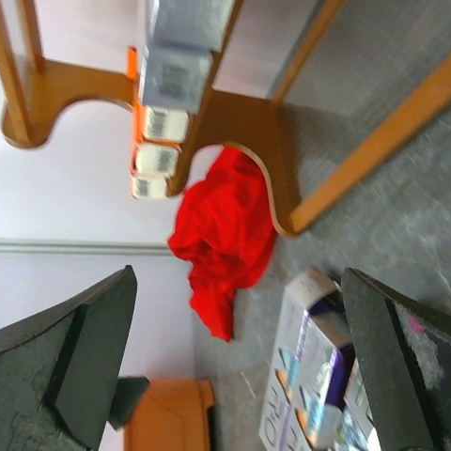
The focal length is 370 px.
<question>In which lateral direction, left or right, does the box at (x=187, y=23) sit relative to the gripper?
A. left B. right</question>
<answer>A</answer>
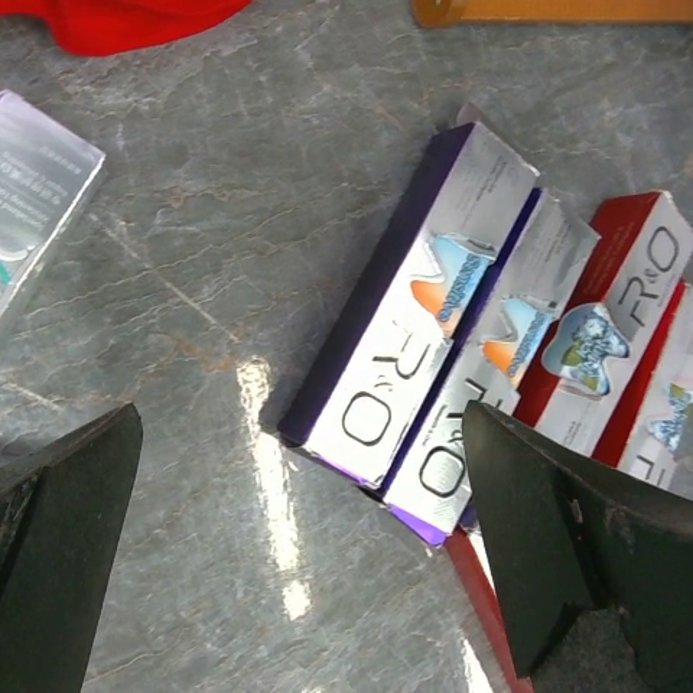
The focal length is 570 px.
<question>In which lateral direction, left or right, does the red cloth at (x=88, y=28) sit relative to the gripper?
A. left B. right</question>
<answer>A</answer>
